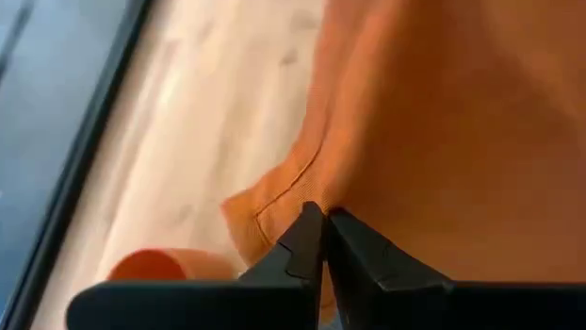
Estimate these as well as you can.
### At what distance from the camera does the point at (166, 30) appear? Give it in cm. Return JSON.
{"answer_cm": 38.8}

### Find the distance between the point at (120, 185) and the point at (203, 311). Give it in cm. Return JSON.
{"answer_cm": 37.1}

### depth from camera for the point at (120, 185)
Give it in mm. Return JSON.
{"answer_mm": 353}

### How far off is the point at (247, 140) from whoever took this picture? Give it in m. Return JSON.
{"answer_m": 0.336}

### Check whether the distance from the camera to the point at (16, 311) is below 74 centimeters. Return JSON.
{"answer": true}

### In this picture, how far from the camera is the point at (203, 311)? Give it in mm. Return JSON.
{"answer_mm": 35}

